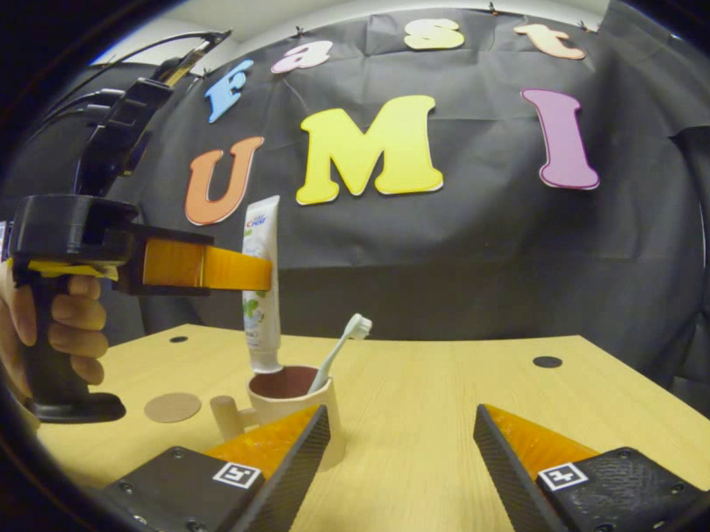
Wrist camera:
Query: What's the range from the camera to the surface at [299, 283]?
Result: Looks like 26.1 inches.
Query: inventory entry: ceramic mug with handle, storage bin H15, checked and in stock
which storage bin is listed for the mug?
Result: the mug is listed in bin H15.
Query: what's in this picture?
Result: a hand-held gripper is holding a white tube over a mug with a toothbrush in it, on a light wooden table in front of a black backdrop with colorful letters.
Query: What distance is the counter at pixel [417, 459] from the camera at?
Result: Somewhere near 8.0 inches.
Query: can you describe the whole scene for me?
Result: a light wood table stands in front of a black sheet decorated with big colorful letters spelling "fast umi". on the left, a hand grips a black device with orange fingers that holds a white tube above a mug with a toothbrush in it. another pair of orange and black gripper fingers pokes in from the bottom of the view.
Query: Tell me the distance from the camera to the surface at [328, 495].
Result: 6.3 inches.
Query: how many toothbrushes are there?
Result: just one
